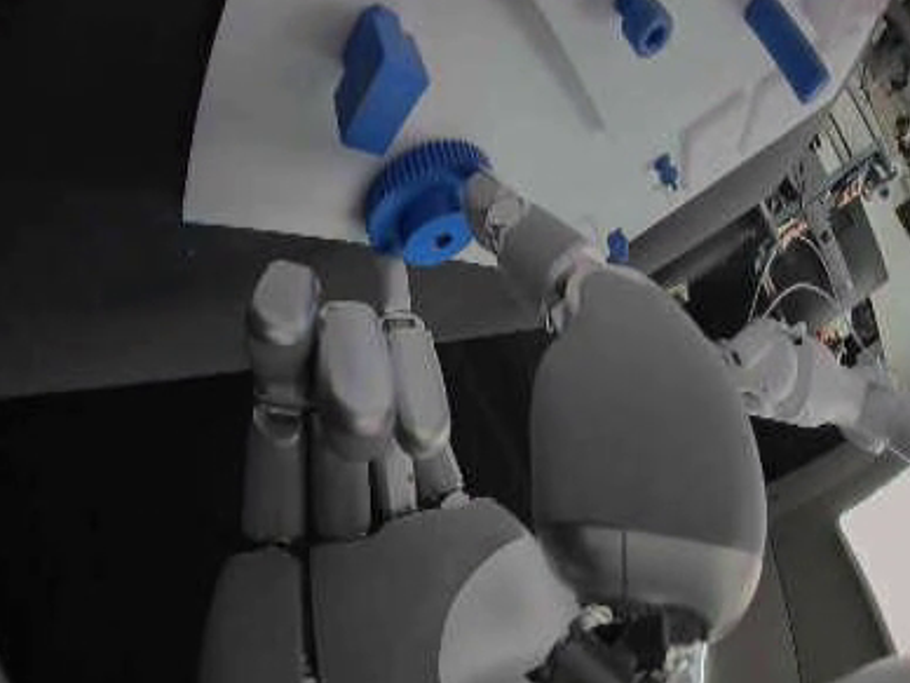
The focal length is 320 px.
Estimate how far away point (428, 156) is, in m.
0.112
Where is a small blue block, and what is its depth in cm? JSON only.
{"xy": [385, 76], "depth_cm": 5.6}
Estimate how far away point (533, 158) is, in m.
0.145
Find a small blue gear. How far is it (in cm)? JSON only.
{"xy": [413, 210], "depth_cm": 12.1}
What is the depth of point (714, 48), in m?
0.094
